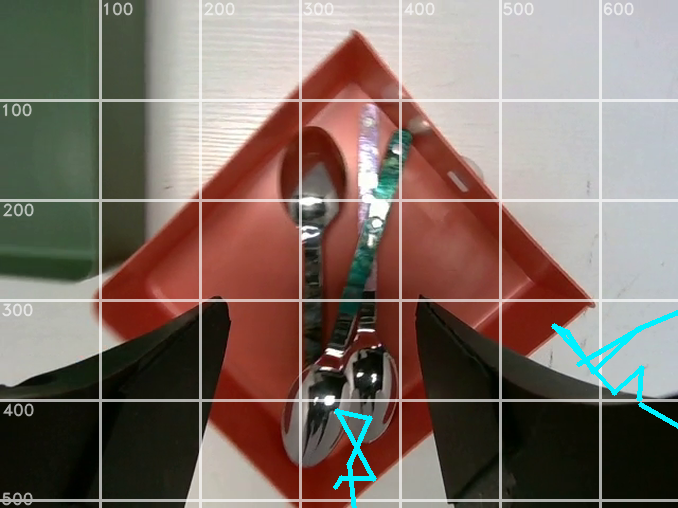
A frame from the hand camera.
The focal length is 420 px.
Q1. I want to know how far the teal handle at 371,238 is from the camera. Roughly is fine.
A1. 25 centimetres

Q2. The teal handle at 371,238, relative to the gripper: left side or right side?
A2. right

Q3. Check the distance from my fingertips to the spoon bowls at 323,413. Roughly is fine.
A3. 11 centimetres

